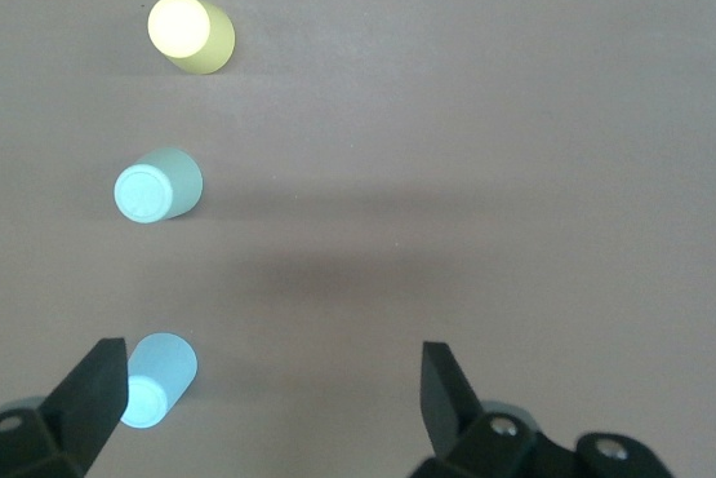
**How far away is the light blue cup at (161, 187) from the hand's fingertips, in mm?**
332

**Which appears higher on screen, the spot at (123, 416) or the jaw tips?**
the jaw tips

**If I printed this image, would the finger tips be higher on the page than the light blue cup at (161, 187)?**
no

